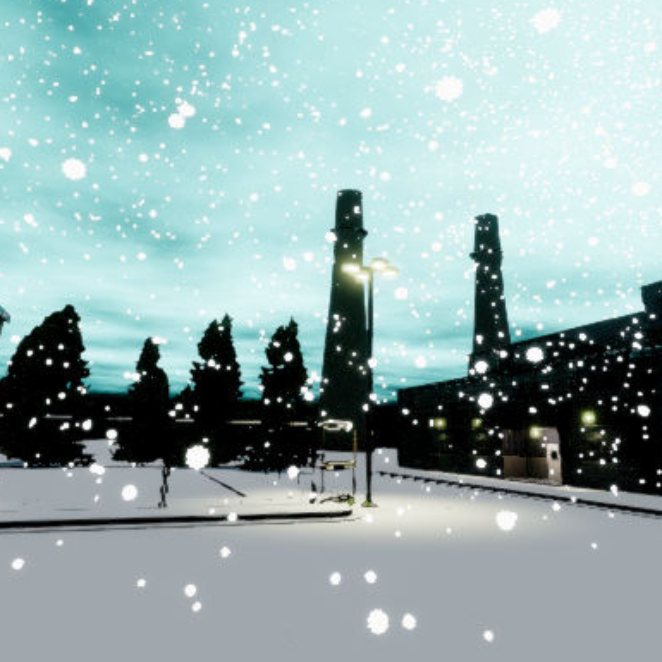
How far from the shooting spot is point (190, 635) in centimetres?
797

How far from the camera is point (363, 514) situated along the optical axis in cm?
2075

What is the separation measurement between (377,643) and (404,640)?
42cm

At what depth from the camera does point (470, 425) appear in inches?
1768

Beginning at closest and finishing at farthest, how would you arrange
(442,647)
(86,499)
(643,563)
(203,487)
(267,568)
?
(442,647)
(267,568)
(643,563)
(86,499)
(203,487)

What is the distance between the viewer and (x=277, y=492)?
1027 inches

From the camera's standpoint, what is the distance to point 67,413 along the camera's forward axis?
5263 cm

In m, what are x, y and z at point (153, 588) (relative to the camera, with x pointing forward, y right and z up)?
(10.35, -3.14, -4.58)

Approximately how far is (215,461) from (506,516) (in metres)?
47.5

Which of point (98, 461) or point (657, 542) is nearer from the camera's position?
point (657, 542)

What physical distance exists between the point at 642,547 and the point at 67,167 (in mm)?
16454

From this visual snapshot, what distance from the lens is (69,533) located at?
16.0 meters

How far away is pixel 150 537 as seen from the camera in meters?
15.6

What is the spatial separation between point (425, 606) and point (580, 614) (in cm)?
245

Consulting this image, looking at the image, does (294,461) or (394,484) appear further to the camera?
(294,461)

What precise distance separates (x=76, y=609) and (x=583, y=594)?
28.4 feet

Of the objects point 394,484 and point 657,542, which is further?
point 394,484

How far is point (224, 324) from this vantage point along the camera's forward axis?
52.4 m

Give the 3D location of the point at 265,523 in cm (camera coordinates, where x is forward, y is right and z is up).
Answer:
(1816, -203, -610)

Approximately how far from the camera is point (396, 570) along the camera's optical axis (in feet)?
39.3

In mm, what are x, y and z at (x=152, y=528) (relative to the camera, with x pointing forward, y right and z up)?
(17073, -5266, -5829)

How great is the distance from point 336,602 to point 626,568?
23.2 feet

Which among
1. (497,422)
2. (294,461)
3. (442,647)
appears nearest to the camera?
(442,647)
